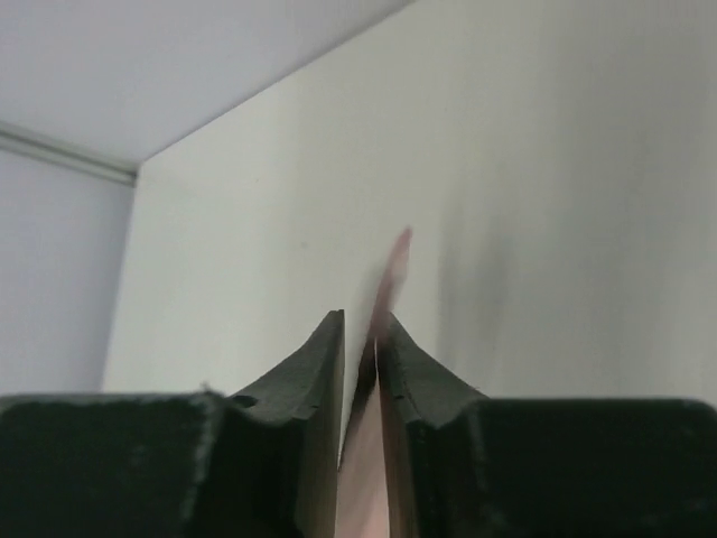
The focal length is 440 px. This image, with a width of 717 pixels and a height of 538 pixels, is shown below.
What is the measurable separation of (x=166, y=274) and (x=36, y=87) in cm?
26.6

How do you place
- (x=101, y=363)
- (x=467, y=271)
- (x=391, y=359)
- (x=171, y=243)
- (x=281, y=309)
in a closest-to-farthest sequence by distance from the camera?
(x=391, y=359) → (x=467, y=271) → (x=281, y=309) → (x=171, y=243) → (x=101, y=363)

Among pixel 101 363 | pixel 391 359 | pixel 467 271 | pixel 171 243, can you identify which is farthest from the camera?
pixel 101 363

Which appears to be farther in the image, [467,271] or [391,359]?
[467,271]

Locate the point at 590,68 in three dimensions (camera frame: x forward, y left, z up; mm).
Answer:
(215, -113, 101)

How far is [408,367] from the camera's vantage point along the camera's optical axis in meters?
0.095

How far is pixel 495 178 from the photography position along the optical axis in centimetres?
24.2

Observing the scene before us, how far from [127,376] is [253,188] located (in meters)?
0.339

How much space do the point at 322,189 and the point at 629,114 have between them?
8.63 inches

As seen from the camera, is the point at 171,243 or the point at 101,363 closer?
the point at 171,243

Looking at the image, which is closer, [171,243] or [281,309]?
[281,309]

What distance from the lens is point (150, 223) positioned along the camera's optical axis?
0.629 m

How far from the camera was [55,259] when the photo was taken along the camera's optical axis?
65.5cm

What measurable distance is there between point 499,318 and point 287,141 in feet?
0.886

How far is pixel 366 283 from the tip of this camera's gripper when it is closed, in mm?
149

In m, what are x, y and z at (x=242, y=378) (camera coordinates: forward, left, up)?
(0.385, 0.107, -0.093)

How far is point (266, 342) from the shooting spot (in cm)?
37.0

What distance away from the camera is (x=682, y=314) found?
171 millimetres

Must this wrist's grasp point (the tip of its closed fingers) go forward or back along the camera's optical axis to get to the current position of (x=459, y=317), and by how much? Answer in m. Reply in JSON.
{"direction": "forward", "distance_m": 0.092}

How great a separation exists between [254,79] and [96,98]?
0.727ft

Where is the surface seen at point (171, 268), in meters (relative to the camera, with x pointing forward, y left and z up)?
(0.541, 0.238, 0.005)

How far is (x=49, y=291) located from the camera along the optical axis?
64.8cm

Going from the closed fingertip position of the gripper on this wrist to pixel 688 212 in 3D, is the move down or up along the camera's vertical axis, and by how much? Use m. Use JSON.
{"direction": "up", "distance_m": 0.041}

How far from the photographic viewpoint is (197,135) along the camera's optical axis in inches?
22.18

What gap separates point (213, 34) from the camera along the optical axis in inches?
15.79

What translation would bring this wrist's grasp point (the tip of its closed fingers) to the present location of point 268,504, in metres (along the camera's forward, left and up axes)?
(-0.103, 0.009, -0.008)
